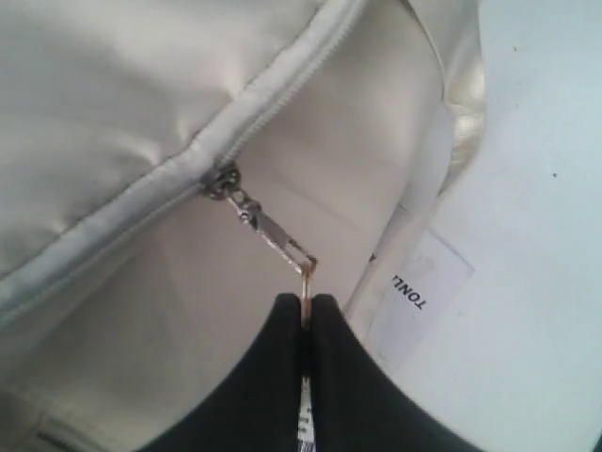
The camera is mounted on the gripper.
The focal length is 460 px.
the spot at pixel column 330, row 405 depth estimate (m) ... 0.072
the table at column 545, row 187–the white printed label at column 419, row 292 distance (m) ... 0.098
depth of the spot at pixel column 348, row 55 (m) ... 0.260
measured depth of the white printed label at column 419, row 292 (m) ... 0.236
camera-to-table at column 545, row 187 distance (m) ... 0.263
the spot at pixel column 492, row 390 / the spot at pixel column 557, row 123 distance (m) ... 0.158
